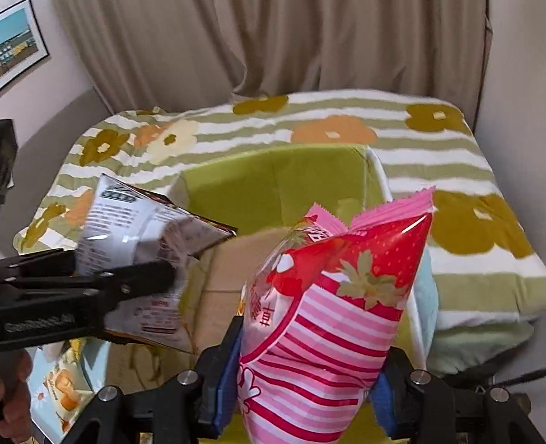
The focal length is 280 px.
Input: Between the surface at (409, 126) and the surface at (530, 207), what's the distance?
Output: 496 millimeters
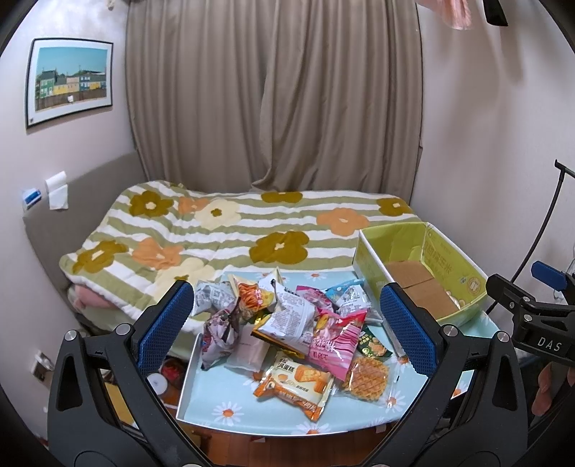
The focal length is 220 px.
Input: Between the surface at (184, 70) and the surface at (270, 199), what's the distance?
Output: 1138 millimeters
